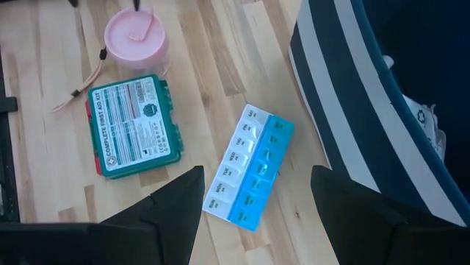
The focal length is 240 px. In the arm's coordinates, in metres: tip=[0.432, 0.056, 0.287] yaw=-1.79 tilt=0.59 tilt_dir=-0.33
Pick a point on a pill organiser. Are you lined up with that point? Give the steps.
Pill organiser: at (236, 201)
Going straight down, the gripper lands at: (229, 186)
Error right in the image ≈ 0.010 m
Error up in the image ≈ -0.022 m
Image right, in the arm's axes = (cos(yaw), sin(yaw)) = (cos(-1.79), sin(-1.79)) = (-0.217, -0.976)
Image up, in the arm's axes = (-sin(yaw), cos(yaw)) = (0.976, -0.217)
Move = error right × image right + error up × image up = 0.010 × (-0.217, -0.976) + (-0.022) × (0.976, -0.217) = (-0.024, -0.005) m
Goal = tip + move = (0.432, 0.056) + (-0.024, -0.005) = (0.408, 0.051) m
Length of the move = √((-0.024)² + (-0.005)²) = 0.025 m
Lined up (within 0.02 m)? 0.025 ≥ 0.02, so no
